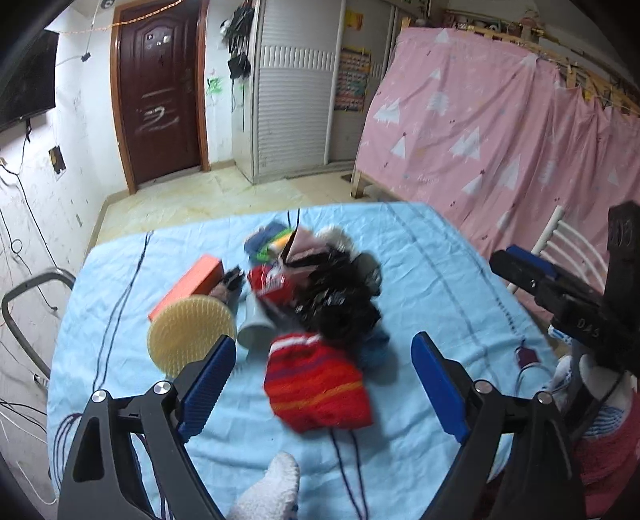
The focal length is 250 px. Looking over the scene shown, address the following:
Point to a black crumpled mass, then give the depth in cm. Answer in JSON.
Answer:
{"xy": [340, 300], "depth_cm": 16.5}

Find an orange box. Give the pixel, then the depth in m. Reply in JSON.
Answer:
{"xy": [187, 280], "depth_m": 0.205}

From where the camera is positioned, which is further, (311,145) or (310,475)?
(311,145)

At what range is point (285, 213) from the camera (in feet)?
1.108

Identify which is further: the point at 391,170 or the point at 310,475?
the point at 391,170

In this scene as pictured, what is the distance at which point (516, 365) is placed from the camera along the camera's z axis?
19.2 cm

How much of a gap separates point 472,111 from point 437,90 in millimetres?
270

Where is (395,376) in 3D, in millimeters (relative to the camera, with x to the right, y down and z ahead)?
(61, 86, 184)

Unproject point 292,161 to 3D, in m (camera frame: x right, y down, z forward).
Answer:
(-0.263, -0.999, 2.050)

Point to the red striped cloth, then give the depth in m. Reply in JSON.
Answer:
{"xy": [315, 384], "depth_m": 0.144}

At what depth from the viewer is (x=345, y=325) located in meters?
0.169

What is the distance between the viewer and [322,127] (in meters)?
1.949

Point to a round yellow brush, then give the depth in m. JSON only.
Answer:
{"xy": [187, 336], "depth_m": 0.161}

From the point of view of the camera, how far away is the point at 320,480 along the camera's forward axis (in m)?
0.120

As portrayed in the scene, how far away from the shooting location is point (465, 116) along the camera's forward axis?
3.368ft

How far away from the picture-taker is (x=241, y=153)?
2.003 metres

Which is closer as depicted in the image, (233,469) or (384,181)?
(233,469)

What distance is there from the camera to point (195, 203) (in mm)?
1738

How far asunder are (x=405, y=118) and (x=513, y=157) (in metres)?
0.742

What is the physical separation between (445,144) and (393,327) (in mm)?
1430

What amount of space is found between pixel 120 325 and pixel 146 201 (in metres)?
2.182

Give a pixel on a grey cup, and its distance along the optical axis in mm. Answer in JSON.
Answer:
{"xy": [256, 324], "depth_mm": 175}

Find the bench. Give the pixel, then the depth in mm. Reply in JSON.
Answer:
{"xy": [439, 260], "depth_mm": 302}
